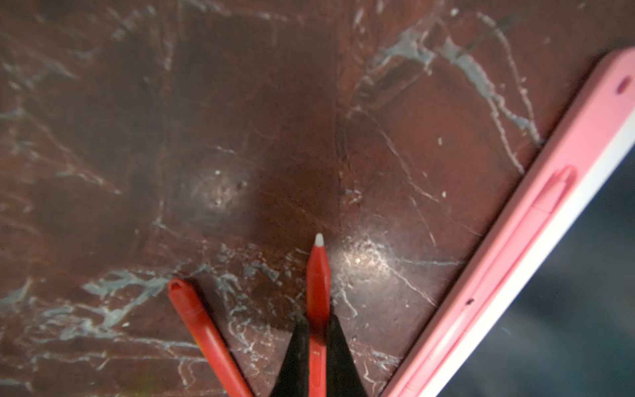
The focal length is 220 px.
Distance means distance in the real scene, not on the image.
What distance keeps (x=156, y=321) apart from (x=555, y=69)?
0.161m

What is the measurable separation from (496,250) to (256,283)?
9.1 centimetres

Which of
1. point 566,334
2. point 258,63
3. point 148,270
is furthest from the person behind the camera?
point 566,334

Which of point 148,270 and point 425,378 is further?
point 425,378

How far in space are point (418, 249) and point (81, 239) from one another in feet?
0.392

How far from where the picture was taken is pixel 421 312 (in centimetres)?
9.9

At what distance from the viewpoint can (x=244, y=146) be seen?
68 millimetres

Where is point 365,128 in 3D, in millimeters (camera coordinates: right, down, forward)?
(15, -20, 69)

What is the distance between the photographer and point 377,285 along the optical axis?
9.1 cm

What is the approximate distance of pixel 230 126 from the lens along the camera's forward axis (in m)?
0.065

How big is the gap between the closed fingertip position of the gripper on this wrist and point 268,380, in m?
0.041

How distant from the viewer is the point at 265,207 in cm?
7.5

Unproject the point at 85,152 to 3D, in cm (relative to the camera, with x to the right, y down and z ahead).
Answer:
(-6.8, -1.3, 6.5)

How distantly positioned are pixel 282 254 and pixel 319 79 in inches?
2.21

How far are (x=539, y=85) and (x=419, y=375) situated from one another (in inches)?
4.71

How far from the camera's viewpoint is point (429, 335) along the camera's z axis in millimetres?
98

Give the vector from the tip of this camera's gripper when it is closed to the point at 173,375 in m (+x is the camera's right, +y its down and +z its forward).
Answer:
(-0.065, 0.025, 0.006)

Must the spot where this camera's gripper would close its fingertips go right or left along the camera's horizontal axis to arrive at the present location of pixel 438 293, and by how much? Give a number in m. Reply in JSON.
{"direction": "right", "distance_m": 0.052}

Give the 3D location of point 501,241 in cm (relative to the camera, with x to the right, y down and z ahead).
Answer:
(6.8, 1.5, 8.1)

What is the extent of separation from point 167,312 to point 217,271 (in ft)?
0.091

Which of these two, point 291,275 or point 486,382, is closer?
point 291,275

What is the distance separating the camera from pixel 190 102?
0.062 m

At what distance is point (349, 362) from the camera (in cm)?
6.8

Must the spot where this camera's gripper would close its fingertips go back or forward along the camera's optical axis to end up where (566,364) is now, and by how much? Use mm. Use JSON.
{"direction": "forward", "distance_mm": 19}

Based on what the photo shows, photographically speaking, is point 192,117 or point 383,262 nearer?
point 192,117

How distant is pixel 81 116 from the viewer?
0.202ft

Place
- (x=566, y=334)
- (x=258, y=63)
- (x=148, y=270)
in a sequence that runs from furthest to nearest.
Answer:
1. (x=566, y=334)
2. (x=148, y=270)
3. (x=258, y=63)
